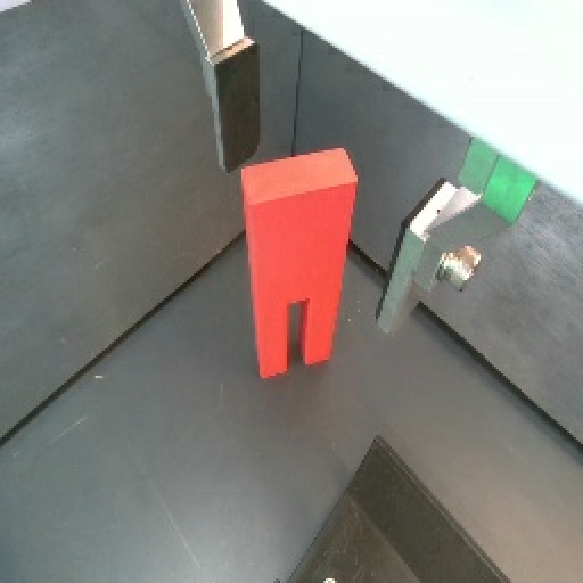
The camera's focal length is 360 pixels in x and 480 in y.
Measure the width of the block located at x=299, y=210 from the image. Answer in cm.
6 cm

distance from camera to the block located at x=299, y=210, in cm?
20 cm

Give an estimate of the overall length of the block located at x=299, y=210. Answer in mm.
150 mm

